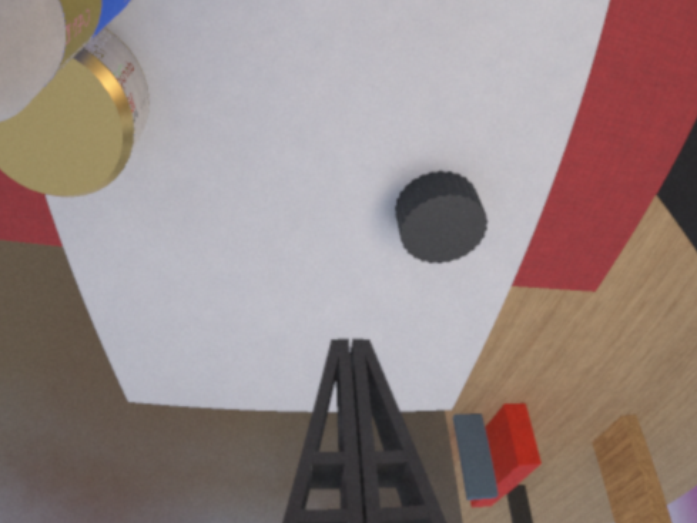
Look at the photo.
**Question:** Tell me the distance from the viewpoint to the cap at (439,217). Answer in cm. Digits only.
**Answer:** 25.8

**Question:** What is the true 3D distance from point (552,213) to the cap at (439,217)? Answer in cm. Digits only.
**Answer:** 8.3

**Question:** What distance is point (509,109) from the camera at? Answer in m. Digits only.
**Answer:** 0.240

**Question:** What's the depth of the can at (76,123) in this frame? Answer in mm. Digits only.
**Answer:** 190

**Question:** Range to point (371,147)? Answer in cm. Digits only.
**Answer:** 25.2

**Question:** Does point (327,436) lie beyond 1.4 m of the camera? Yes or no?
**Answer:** no

